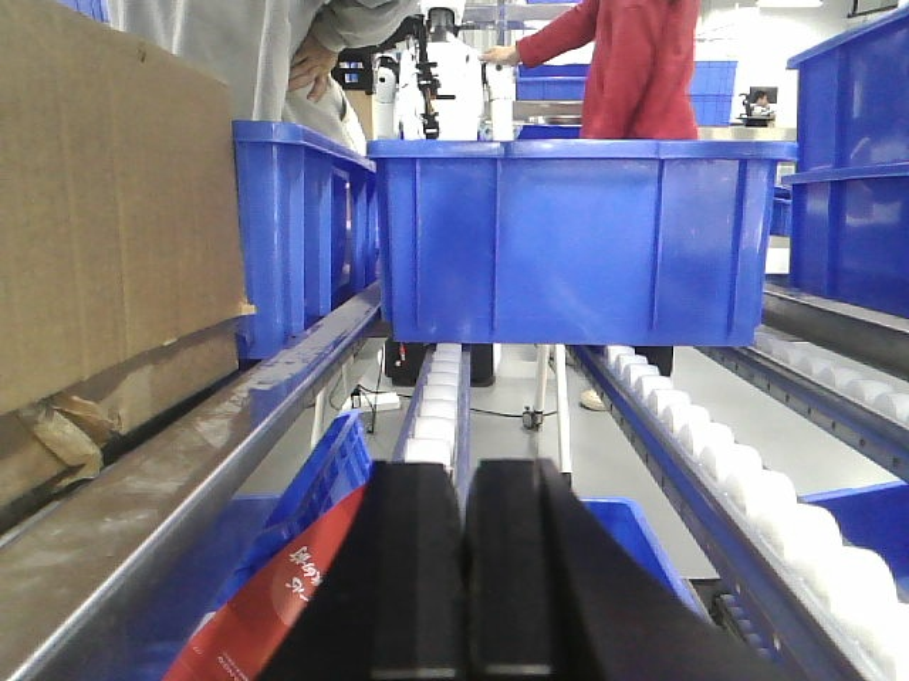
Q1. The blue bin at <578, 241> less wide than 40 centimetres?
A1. Yep

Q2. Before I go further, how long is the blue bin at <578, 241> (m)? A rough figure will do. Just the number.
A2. 0.33

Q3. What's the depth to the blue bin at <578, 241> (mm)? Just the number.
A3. 589

